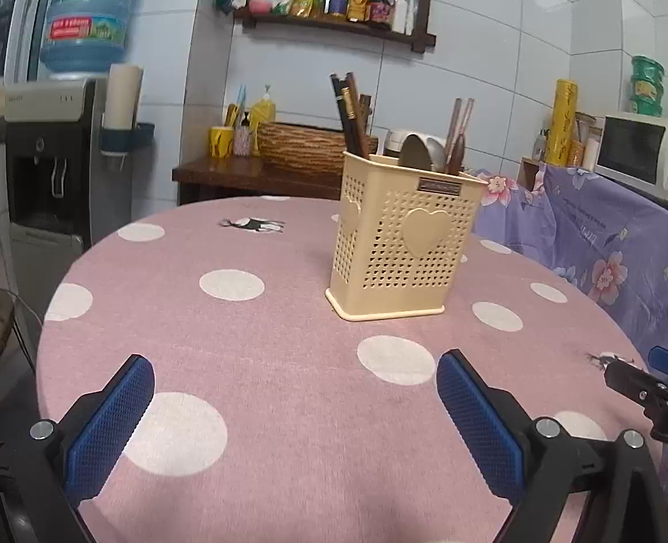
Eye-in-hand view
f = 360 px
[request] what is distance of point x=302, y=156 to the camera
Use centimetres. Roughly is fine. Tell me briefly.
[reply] By my estimate, point x=302, y=156 is 94 cm from the camera.
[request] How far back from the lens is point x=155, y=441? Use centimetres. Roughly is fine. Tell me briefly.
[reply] Point x=155, y=441 has a depth from the camera of 18 cm.
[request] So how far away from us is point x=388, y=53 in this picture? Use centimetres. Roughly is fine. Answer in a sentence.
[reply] Seen from the camera, point x=388, y=53 lies at a depth of 118 cm.
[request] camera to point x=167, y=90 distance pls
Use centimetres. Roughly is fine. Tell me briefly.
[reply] The depth of point x=167, y=90 is 85 cm.
